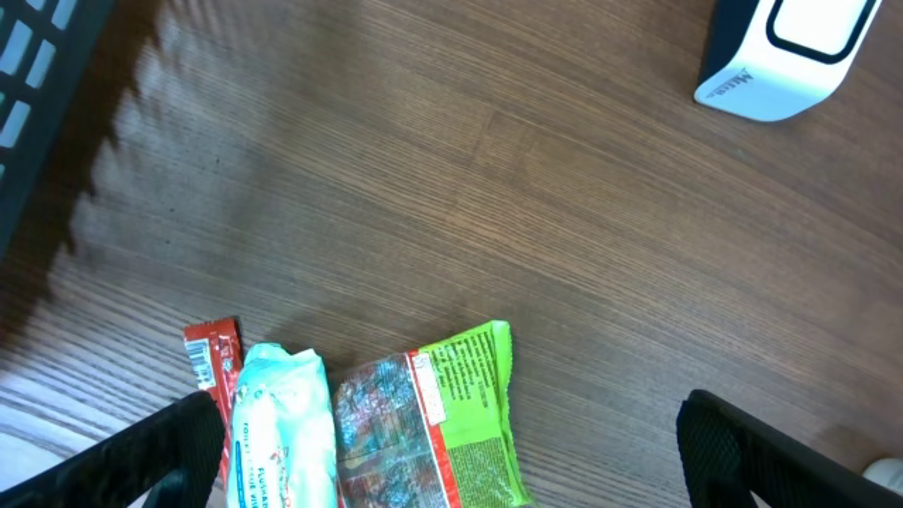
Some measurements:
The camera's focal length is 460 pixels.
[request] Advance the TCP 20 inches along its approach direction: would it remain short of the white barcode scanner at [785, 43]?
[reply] Nope
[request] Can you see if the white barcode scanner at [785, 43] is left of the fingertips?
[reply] Nope
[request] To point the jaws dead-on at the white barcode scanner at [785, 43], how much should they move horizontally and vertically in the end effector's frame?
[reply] Right 9.3 inches, up 2.6 inches
